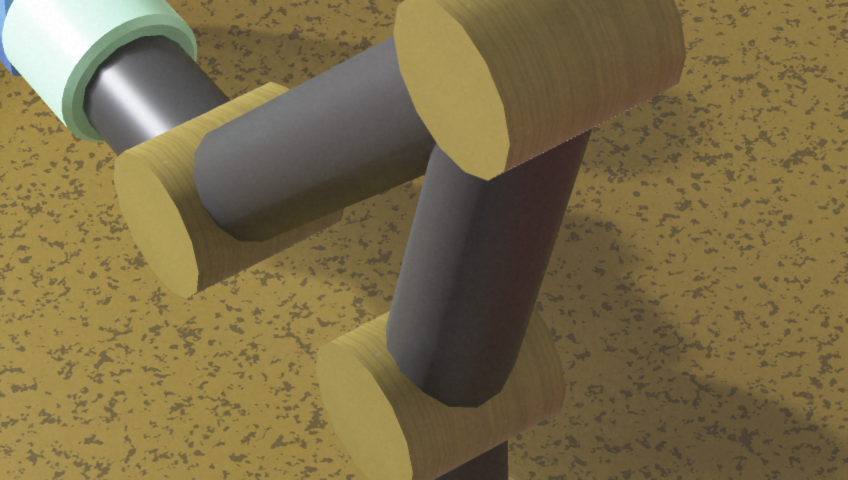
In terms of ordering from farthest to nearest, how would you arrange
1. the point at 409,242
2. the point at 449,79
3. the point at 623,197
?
the point at 623,197 → the point at 409,242 → the point at 449,79

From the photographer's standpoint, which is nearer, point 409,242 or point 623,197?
point 409,242

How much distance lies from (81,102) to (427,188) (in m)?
0.278

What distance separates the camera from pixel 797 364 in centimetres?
143.6

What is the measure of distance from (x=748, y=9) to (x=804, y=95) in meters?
0.061

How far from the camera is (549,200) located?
113.5 cm

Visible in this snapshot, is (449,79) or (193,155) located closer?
(449,79)

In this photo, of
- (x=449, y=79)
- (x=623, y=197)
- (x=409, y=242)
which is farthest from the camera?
(x=623, y=197)

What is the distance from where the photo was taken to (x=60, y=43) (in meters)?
1.393

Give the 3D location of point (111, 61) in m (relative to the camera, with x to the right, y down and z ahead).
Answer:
(-0.122, -0.070, 1.389)

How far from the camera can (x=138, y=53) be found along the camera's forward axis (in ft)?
4.554

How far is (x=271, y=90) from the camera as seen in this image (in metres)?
1.369

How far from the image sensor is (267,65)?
1.575m

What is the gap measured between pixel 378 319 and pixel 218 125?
0.131 meters

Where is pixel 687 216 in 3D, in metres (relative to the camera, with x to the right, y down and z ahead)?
(0.111, -0.010, 1.499)

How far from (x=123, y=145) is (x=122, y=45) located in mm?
41

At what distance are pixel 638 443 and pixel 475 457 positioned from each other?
0.493 feet

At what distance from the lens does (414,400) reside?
1237mm

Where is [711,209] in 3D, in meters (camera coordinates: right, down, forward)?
(0.121, -0.013, 1.502)

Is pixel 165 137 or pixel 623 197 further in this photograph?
pixel 623 197

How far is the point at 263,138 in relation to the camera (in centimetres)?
126.3

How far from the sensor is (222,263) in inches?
52.99

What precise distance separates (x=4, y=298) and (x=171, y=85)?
15.1 cm
